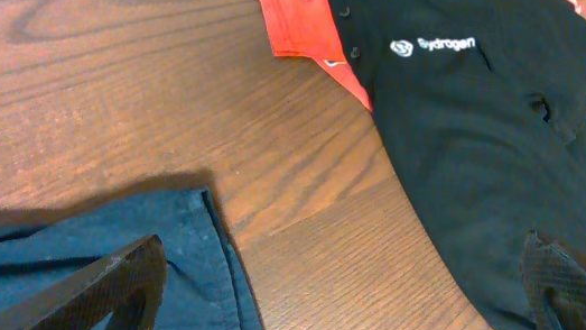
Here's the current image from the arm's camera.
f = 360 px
The navy cloth at [33, 255] lies roughly 277 millimetres from the fingertips.
With the gripper as reference, the black polo shirt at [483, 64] sits to the right.
The camera is separated from the black polo shirt by 357 millimetres.
